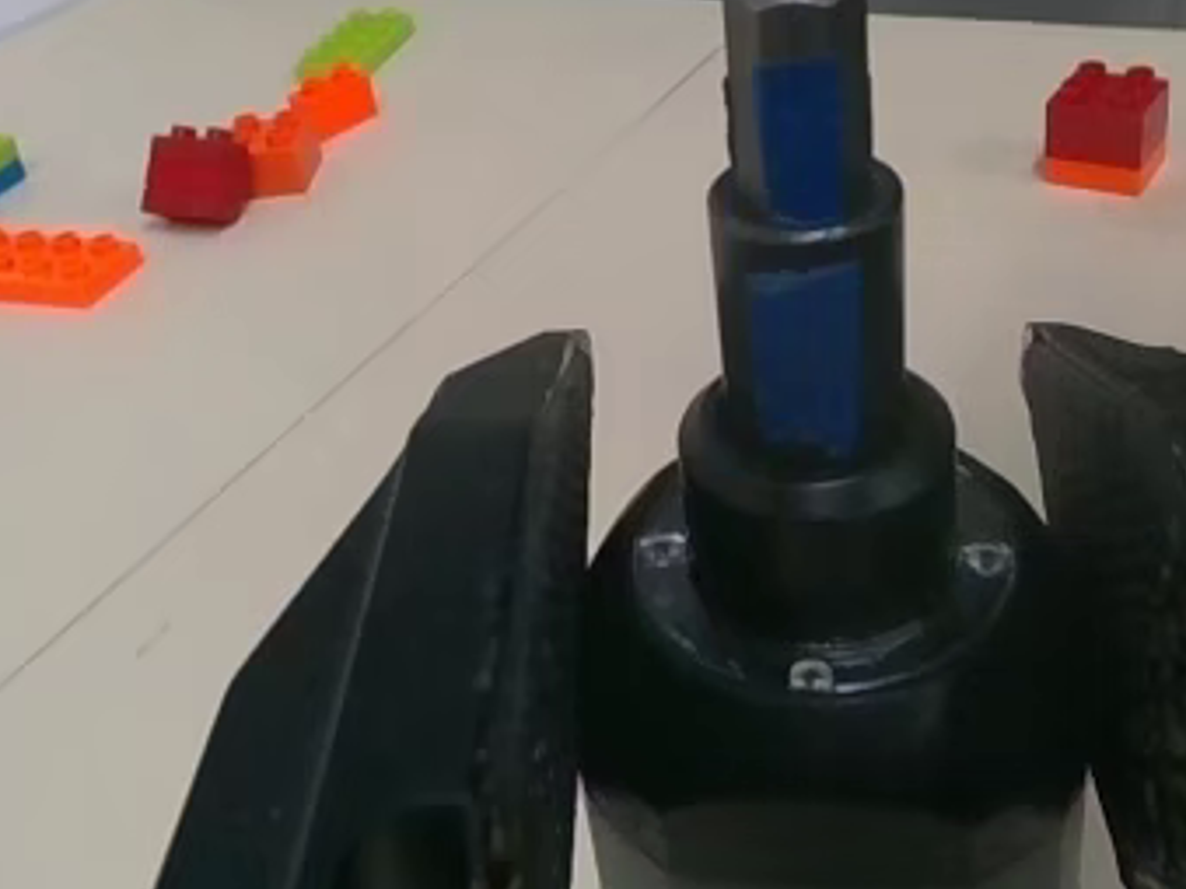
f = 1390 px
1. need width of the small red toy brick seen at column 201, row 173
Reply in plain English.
A gripper closing on the small red toy brick seen at column 201, row 173 needs an opening of about 0.033 meters.
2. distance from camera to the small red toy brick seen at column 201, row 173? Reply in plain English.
The distance from the camera to the small red toy brick seen at column 201, row 173 is 0.449 meters.
